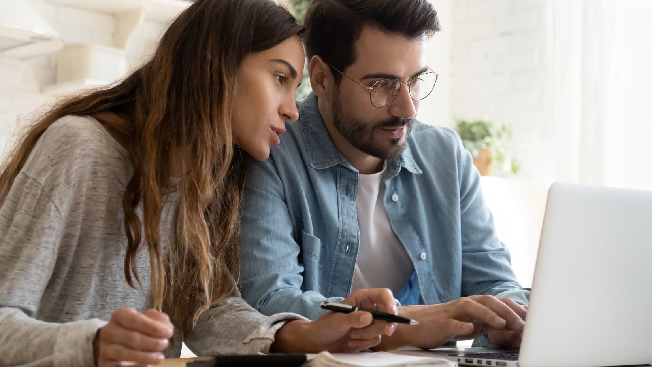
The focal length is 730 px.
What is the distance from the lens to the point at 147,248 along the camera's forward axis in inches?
47.1

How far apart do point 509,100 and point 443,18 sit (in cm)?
59

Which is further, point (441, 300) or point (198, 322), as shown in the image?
point (441, 300)

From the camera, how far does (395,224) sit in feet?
5.19

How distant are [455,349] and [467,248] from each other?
0.45m

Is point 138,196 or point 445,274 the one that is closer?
point 138,196

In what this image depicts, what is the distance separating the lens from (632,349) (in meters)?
1.07

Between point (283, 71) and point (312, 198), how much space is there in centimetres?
32

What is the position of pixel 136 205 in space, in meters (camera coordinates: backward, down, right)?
(-1.13, 0.03, -0.29)

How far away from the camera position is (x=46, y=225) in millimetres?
963

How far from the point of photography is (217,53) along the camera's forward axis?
4.11 ft

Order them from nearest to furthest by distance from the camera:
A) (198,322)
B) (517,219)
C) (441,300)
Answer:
(198,322) < (441,300) < (517,219)

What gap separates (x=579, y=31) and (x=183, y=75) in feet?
7.98

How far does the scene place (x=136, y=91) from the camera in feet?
4.24

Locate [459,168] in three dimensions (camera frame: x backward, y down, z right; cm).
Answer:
(-168, -3, 31)

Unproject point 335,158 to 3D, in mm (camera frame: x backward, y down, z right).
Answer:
(-1573, -54, 20)

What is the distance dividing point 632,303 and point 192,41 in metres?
0.82

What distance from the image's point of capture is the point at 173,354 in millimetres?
1271

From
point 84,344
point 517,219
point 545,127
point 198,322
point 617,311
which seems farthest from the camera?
point 545,127

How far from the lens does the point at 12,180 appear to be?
1126 mm

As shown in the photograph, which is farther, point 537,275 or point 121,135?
point 121,135

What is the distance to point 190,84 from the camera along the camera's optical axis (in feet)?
4.06

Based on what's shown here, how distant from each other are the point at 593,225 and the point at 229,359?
0.49 meters
